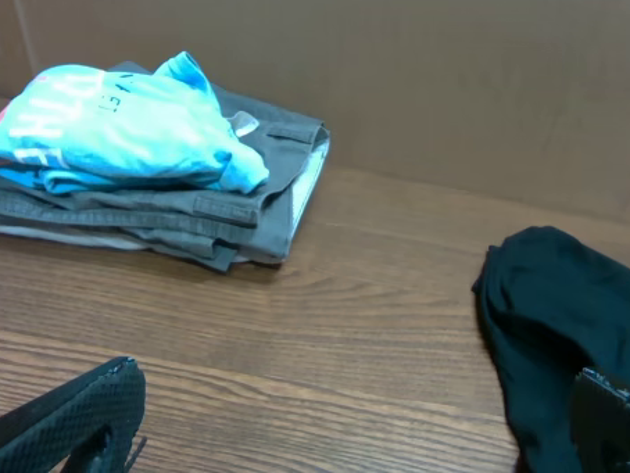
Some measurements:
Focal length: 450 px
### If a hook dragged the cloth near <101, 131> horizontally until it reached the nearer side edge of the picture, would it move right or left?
left

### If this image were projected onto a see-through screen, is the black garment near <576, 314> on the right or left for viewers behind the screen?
left

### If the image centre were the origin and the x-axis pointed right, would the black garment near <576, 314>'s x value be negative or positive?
positive

